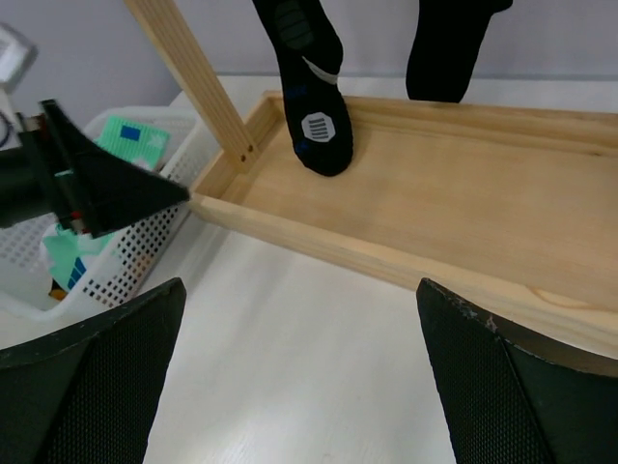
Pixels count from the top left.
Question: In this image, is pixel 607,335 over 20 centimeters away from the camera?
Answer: yes

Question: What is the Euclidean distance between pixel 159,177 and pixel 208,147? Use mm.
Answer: around 264 millimeters

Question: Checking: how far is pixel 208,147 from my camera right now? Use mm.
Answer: around 560 millimeters

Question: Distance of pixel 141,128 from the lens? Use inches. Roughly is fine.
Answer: around 20 inches

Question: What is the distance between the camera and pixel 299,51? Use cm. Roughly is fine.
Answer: around 44 centimeters

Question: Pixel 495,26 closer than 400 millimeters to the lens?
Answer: no

